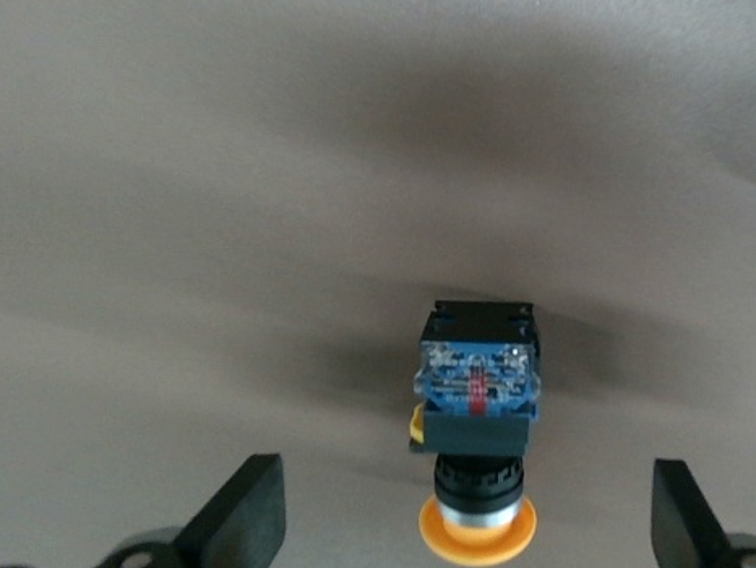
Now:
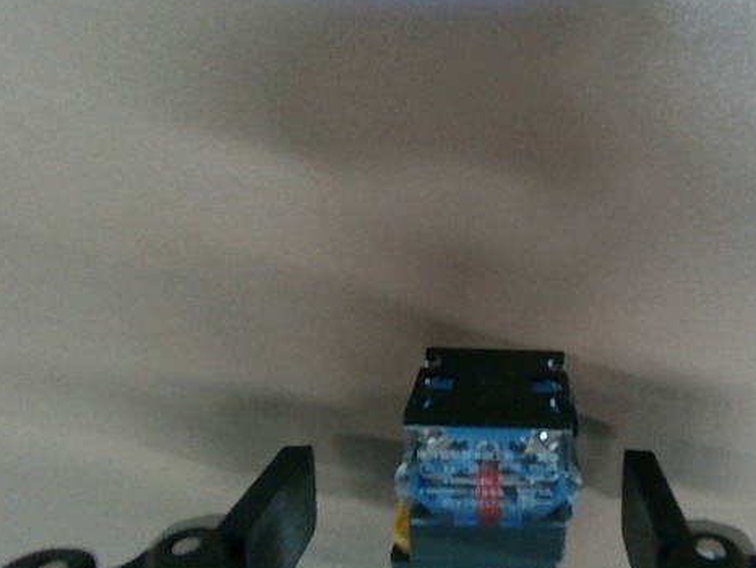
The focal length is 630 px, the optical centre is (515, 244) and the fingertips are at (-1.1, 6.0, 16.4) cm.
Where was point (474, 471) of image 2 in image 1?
[468, 375]
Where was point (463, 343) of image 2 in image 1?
[461, 296]
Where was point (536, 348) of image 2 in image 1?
[513, 300]
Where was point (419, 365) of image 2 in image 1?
[429, 309]
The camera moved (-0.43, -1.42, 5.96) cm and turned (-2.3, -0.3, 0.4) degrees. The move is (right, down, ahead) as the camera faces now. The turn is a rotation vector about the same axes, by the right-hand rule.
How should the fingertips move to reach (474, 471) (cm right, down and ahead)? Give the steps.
In image 1: (468, 375)
Lens distortion: small
Corrected for the turn = (468, 375) rotated by (2.3, 0.3, -0.4) degrees = (472, 349)
Shift in y = 349 - 471 = -122 px
Pixels from centre = 349 - 244 = 105 px
Depth = (focal length * move down - pixels from centre * move ahead) / shift = (630 * (-1.42) - 105 * 5.96) / (-122) = (-894.6 - 625.8) / (-122) = -1520.4 / (-122) = 12.5 cm
Right of the camera = (x - centre x) * depth / focal length = (474 - 515) * 12.5 / 630 = -0.8 cm
Down from the camera = (y - centre y) * depth / focal length = (471 - 244) * 12.5 / 630 = 4.5 cm
From the fingertips = (right, down, depth) - fingertips = (-0.8, 4.5, 12.5) - (-1.1, 6.0, 16.4) = (0.3, -1.5, -3.9) cm
Between the fingers? no
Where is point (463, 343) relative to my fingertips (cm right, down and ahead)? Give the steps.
In image 1: (461, 296)
Lens distortion: small
Corrected for the turn = (461, 296) rotated by (2.3, 0.3, -0.4) degrees = (465, 271)
Shift in y = 271 - 343 = -72 px
Pixels from centre = 271 - 244 = 27 px
Depth = (focal length * move down - pixels from centre * move ahead) / shift = (630 * (-1.42) - 27 * 5.96) / (-72) = (-894.6 - 160.92) / (-72) = -1055.52 / (-72) = 14.7 cm
Right of the camera = (x - centre x) * depth / focal length = (463 - 515) * 14.7 / 630 = -1.2 cm
Down from the camera = (y - centre y) * depth / focal length = (343 - 244) * 14.7 / 630 = 2.3 cm
From the fingertips = (right, down, depth) - fingertips = (-1.2, 2.3, 14.7) - (-1.1, 6.0, 16.4) = (-0.1, -3.7, -1.7) cm
Between the fingers? no
